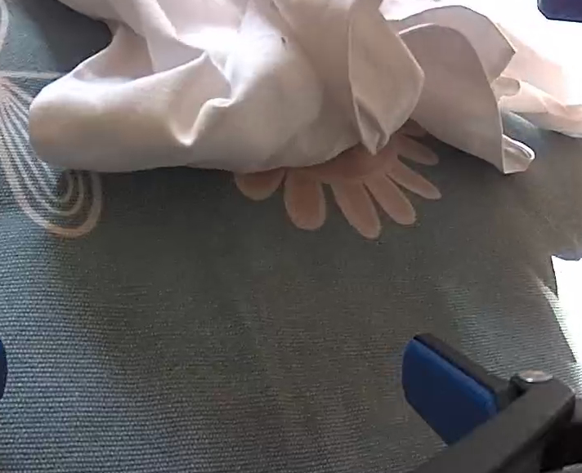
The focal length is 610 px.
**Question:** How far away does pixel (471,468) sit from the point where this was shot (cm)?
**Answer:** 7.4 cm

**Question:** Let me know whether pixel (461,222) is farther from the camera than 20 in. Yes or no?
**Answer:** No

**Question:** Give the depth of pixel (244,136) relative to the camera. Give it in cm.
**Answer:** 19.4 cm

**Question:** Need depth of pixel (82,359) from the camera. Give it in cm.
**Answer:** 16.7 cm

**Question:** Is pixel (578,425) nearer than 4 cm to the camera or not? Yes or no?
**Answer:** No

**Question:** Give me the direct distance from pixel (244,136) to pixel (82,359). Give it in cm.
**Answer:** 8.7 cm

